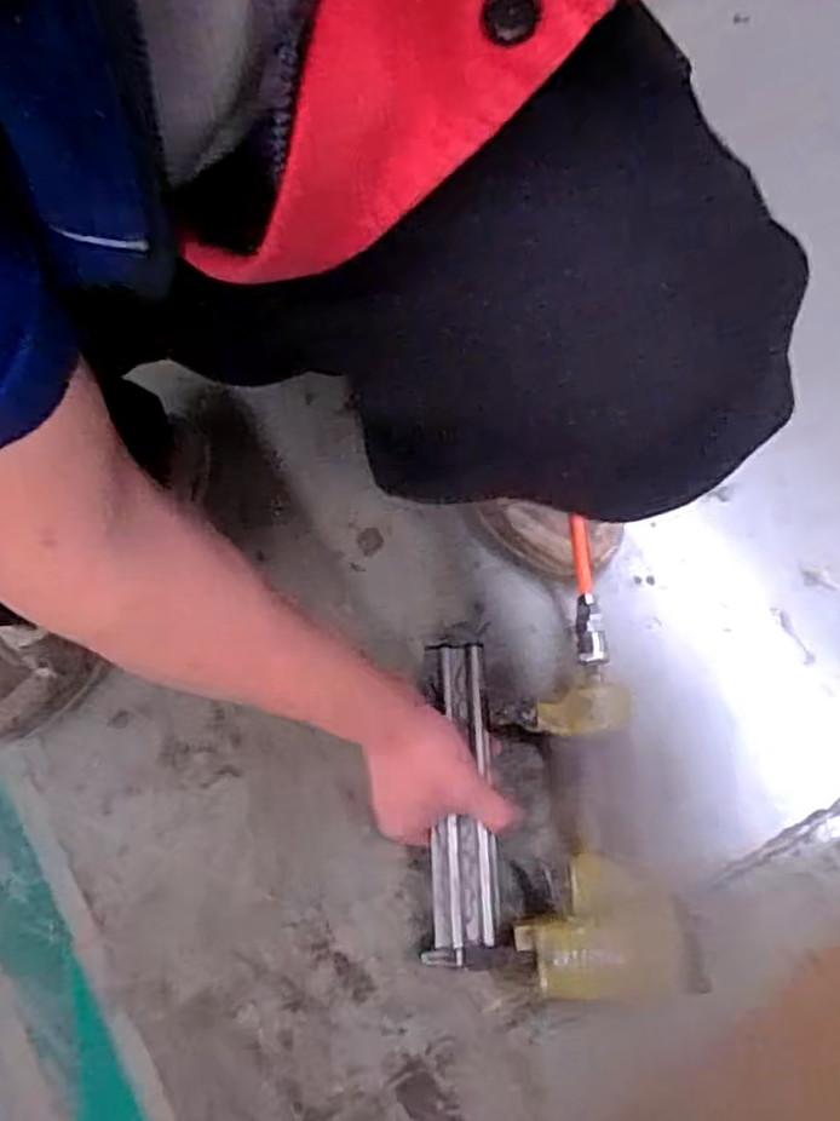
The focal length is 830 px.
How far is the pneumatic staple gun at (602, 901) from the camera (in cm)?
55.6
